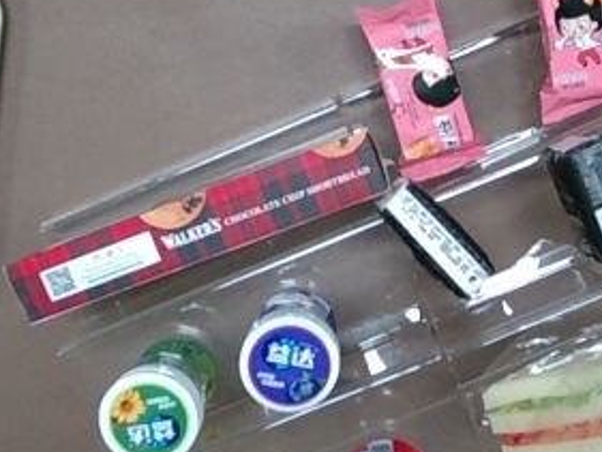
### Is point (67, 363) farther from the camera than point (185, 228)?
yep

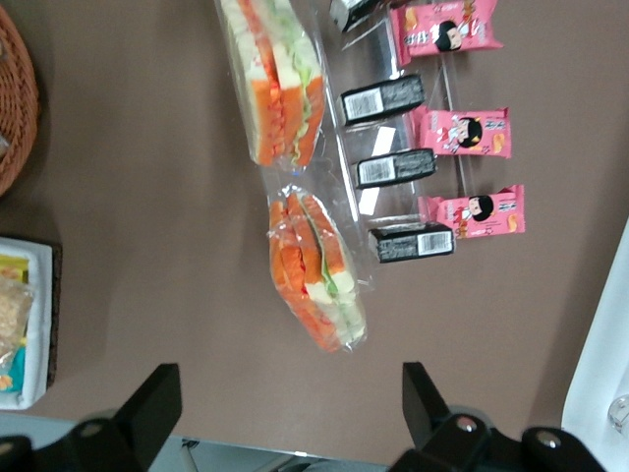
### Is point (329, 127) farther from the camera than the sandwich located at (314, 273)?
yep

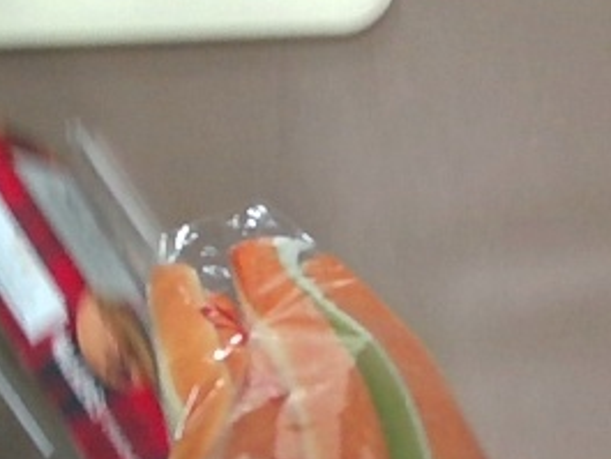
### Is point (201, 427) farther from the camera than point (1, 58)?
nope

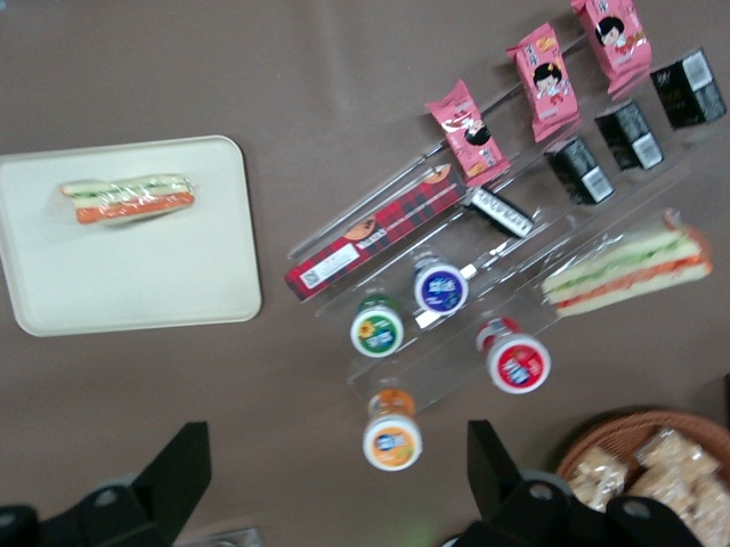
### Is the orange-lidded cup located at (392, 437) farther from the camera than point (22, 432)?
nope

